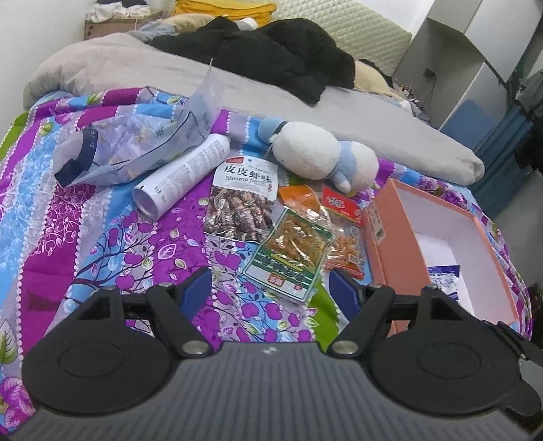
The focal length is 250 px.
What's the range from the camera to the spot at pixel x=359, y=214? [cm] ~48.7 cm
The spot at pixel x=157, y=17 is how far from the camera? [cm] ~120.7 cm
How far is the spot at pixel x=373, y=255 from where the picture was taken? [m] ~0.429 m
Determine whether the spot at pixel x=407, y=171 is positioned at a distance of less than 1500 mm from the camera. Yes
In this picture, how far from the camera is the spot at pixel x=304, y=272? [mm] ~364 mm
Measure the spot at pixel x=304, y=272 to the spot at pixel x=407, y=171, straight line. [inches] ~18.3 in
